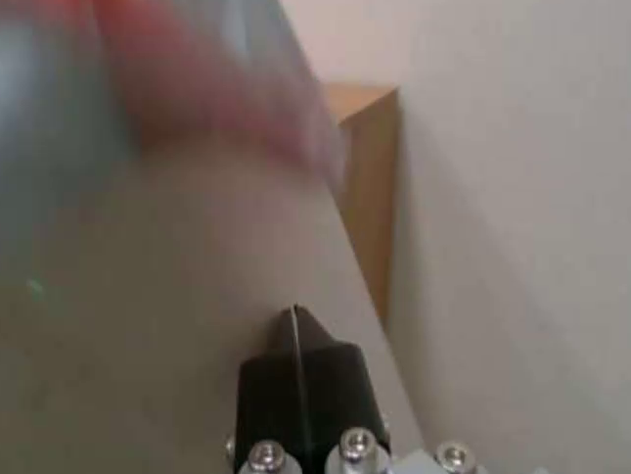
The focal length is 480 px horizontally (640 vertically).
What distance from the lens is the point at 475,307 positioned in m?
0.609

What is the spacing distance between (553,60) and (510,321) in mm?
228

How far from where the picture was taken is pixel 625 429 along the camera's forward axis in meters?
0.573

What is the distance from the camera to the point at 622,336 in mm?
549

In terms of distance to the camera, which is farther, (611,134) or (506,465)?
(506,465)

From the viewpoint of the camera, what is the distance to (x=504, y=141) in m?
0.548

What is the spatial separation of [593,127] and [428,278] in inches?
8.44

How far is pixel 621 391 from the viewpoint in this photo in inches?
22.24

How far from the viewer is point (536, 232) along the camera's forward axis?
55.8 cm

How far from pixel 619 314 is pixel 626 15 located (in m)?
0.232

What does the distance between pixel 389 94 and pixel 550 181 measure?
0.186 m

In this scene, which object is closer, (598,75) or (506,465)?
(598,75)

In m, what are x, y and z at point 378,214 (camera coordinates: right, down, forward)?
(0.069, -0.018, 0.551)

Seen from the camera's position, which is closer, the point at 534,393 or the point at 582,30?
the point at 582,30

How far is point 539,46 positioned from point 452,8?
0.304 ft

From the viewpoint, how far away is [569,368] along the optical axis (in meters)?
0.582

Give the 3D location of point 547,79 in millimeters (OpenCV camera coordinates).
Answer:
(236, -120, 518)

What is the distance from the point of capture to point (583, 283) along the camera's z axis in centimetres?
55.2

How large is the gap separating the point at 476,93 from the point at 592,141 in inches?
4.66

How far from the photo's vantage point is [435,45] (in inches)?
21.74

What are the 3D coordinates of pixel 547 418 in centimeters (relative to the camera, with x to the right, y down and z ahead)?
(28.5, 16.9, 60.9)
